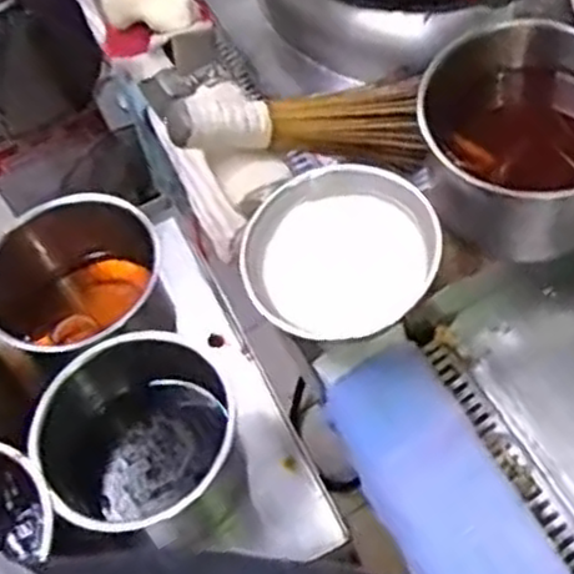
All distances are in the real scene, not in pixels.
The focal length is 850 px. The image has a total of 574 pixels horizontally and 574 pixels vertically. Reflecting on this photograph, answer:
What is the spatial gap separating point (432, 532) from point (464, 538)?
0.03 meters

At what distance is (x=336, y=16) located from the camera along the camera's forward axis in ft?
3.62

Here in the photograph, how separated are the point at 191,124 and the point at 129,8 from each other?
265 mm

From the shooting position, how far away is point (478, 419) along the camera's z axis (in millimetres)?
783

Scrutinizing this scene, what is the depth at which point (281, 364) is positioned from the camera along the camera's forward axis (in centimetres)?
161.8

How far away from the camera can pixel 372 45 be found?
3.752 feet

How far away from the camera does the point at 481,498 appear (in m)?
0.69

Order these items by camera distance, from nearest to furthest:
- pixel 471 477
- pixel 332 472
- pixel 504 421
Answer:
pixel 471 477 < pixel 504 421 < pixel 332 472

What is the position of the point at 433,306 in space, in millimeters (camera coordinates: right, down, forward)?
(141, 19, 821)

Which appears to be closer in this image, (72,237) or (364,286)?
(364,286)

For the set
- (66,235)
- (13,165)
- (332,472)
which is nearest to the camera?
(66,235)

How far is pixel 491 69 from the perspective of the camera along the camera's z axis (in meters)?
0.77

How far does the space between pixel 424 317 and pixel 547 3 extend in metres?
0.39

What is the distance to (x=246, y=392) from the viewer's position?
864 millimetres

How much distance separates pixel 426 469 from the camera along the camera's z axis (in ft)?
2.32

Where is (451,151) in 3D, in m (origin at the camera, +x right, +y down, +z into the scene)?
(0.153, -0.126, 0.780)

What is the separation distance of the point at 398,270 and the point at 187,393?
0.761 feet

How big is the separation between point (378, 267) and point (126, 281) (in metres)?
0.29

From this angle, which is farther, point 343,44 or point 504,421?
point 343,44

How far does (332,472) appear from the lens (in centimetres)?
151.3

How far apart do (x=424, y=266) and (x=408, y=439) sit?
14.3 centimetres

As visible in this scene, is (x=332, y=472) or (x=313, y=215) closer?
(x=313, y=215)

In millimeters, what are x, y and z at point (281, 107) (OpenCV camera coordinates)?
(-6, -182, 862)
